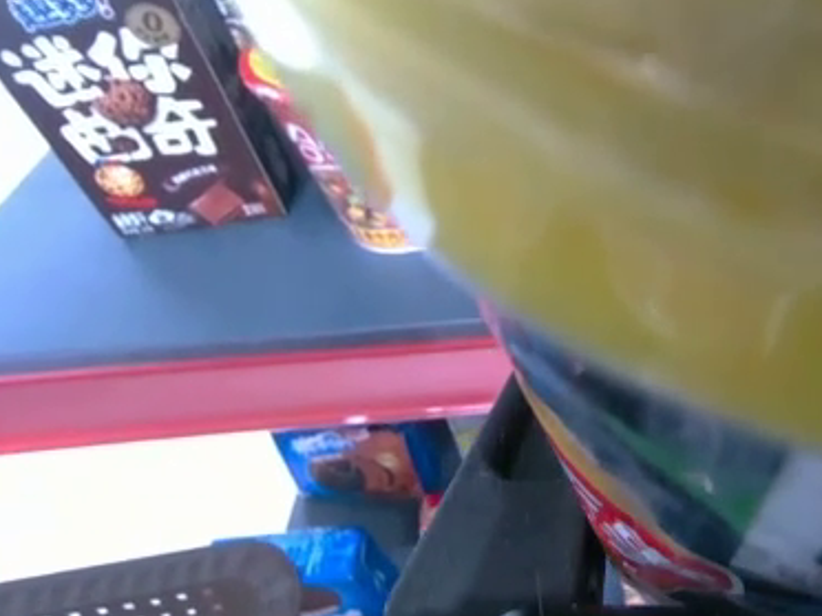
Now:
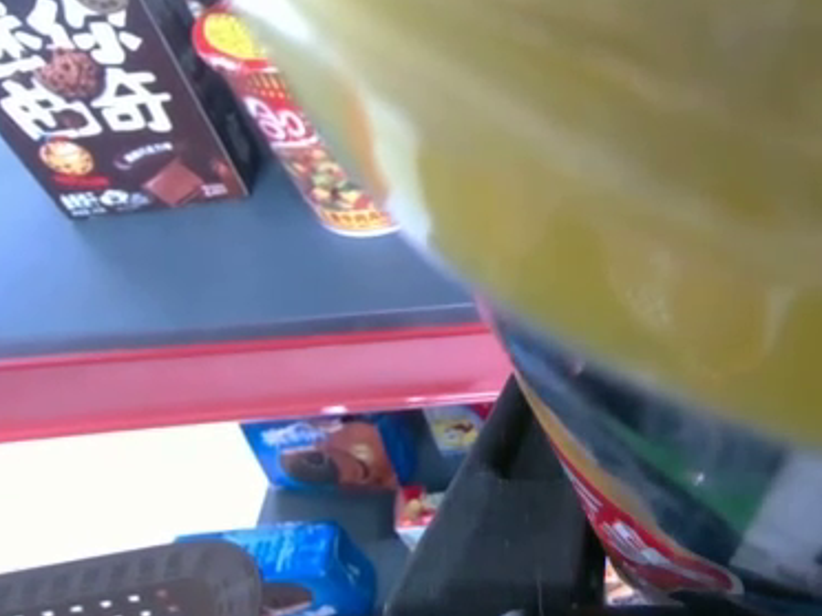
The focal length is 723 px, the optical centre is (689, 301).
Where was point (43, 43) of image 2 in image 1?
[101, 74]
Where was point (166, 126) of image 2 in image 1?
[212, 150]
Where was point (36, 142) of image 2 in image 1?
[92, 166]
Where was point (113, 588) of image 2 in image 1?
[162, 587]
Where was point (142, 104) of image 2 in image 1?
[190, 130]
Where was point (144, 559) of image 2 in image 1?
[189, 560]
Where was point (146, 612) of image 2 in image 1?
[192, 610]
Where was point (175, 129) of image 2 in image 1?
[220, 152]
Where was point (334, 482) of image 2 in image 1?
[361, 489]
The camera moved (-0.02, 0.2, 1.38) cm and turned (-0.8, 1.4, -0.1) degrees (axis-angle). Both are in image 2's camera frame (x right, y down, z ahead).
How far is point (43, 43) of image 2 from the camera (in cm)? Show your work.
Match in image 1: (101, 74)
Lens distortion: too large to triangulate
Estimated depth ≈ 31.4 cm
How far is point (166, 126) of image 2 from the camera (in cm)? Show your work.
Match in image 1: (212, 150)
Lens distortion: small
With the camera's turn undone = (212, 150) rotated by (0.8, -1.4, 0.1) degrees = (185, 136)
Disparity in x = 185 - 166 = 19 px
Pixels from centre = 185 - 689 = -504 px
Depth = (focal length × move right - pixels from centre × move ahead) / disparity = (723 × (-0.02) - (-504) × 1.38) / 19 = (-14.46 - (-695.52)) / 19 = 681.06 / 19 = 35.8 cm
